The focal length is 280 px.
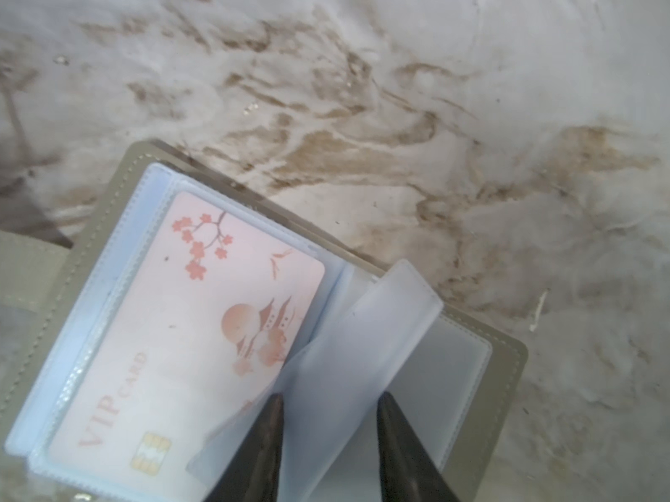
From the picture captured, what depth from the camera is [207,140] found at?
0.102m

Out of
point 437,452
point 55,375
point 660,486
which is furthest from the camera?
point 660,486

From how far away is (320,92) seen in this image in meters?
0.110

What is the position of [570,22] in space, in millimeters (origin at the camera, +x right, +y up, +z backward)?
(108, 97, -130)

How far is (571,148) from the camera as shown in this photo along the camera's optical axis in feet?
0.424

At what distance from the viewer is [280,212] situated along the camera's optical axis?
107mm

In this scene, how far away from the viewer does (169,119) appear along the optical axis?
100 millimetres

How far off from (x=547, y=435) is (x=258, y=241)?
14.6cm

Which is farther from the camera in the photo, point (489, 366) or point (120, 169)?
point (489, 366)

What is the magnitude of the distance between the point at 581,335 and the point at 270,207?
146 mm

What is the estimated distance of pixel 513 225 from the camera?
0.124 metres

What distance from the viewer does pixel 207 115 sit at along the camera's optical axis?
102 mm

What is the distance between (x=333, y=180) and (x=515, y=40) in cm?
10.2

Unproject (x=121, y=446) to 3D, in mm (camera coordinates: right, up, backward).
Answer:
(-67, -57, -88)

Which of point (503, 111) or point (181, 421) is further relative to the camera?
point (503, 111)

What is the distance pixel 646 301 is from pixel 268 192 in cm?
18.0

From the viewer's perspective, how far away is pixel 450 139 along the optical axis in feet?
0.390

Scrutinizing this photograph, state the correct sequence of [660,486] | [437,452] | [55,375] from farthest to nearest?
[660,486]
[437,452]
[55,375]

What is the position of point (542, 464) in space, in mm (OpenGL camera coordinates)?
(90, -87, -125)

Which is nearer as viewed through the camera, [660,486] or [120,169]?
[120,169]

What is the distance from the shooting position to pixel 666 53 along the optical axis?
139mm

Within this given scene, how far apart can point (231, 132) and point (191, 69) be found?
25 mm

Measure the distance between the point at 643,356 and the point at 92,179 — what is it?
0.792 ft
